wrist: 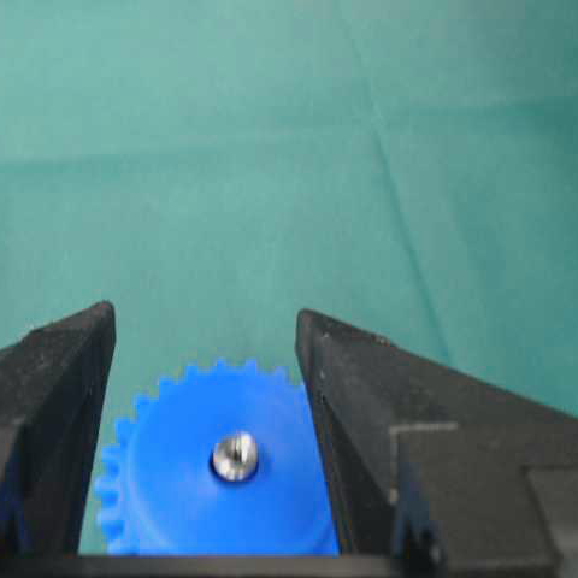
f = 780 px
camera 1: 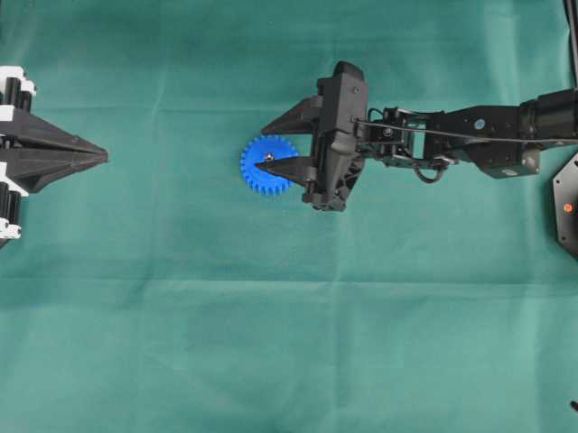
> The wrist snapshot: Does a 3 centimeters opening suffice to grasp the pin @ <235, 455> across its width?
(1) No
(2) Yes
(2)
